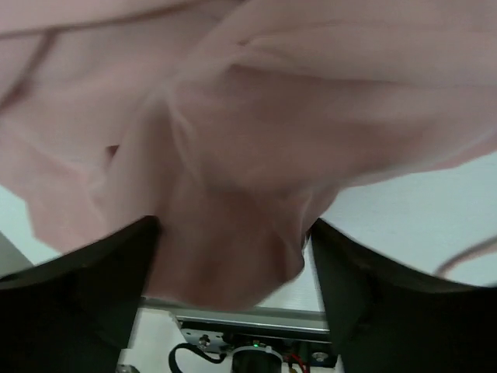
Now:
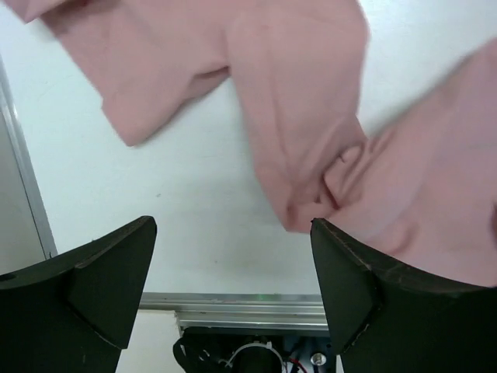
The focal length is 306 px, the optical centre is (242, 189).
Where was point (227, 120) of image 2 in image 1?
hidden
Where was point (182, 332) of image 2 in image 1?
[180, 325]
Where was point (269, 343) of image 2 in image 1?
[268, 347]
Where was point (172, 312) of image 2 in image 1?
[167, 312]
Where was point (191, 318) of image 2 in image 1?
[188, 314]
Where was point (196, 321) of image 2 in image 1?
[193, 317]
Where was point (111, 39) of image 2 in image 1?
out of view
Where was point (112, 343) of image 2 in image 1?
on the gripper
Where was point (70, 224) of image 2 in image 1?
[33, 240]
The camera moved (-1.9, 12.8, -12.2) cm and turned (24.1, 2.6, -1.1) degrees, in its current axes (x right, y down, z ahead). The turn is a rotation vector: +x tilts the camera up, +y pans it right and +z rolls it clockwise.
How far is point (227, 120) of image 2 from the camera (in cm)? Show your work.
Same point in image 1: hidden, so can't triangulate
Depth ≈ 31.3 cm
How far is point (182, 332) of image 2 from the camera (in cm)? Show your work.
Same point in image 1: (180, 325)
Lens distortion: small
With the camera's turn undone = (180, 325) rotated by (-24.1, -2.6, 1.1) degrees = (134, 531)
Shift in y = 531 − 332 = 199 px
Pixels from centre = 531 − 189 = 342 px
Depth = (focal length × move down − pixels from centre × move ahead) ÷ shift = (306 × 12.8 − 342 × (-12.2)) ÷ 199 = (3916.8 − (-4172.4)) ÷ 199 = 8089.2 ÷ 199 = 40.6 cm
